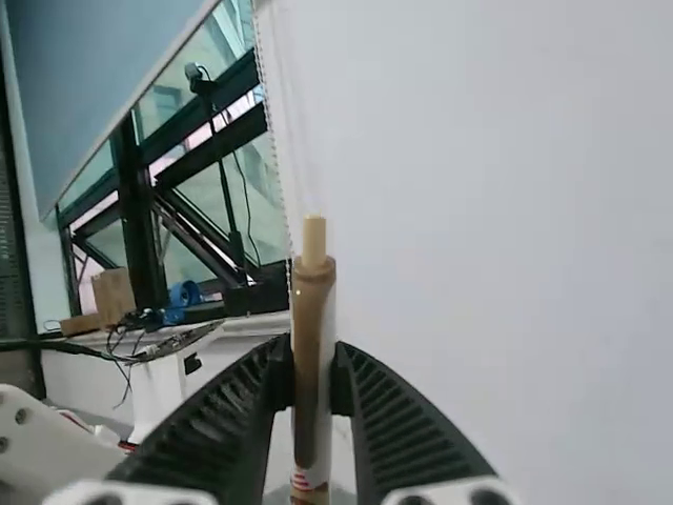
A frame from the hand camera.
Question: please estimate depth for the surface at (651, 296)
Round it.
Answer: 43 cm.

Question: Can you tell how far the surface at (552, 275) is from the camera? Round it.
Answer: 49 cm.

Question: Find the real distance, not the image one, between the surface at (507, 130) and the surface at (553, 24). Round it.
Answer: 10 cm.

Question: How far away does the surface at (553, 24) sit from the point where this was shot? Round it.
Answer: 46 cm.

